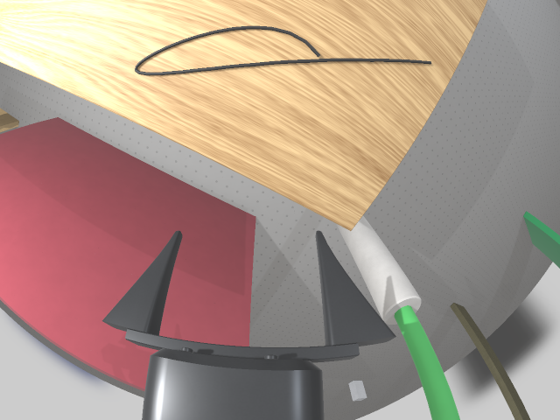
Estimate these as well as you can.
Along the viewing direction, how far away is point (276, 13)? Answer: 18.4 cm or so.
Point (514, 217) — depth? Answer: Estimated at 114.5 cm.
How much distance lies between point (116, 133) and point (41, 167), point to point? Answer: Around 39.4 cm.
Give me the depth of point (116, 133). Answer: Estimated at 78.8 cm.
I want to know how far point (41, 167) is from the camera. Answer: That's 45.2 cm.
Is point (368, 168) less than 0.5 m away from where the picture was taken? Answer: Yes
